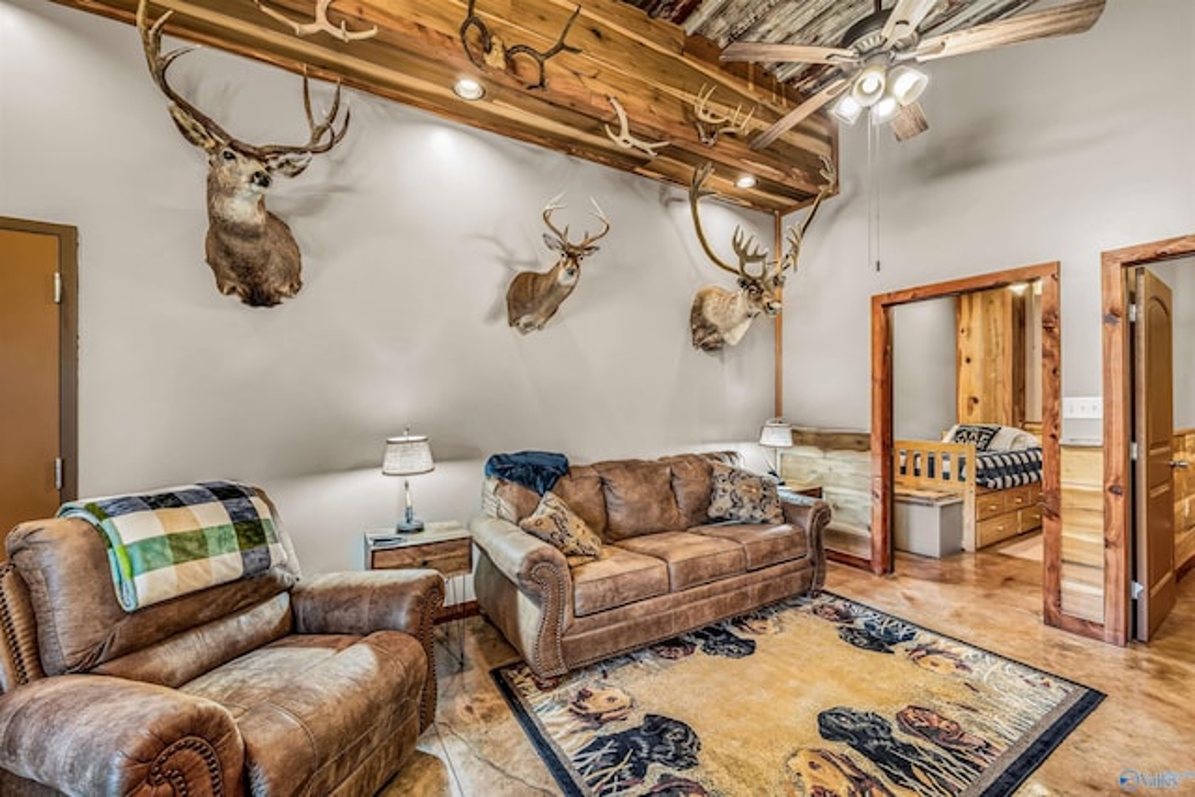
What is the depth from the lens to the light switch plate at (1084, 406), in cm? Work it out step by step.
Opposite edges: (1061, 407), (1102, 407)
Actual size parallel to the image plane: about 24.9 cm
Apparent size = 1102 - 1061 = 41 px
Focal length: about 500 px
Depth = focal length * actual size / apparent size = 500 * 24.9 / 41 = 303.7 cm
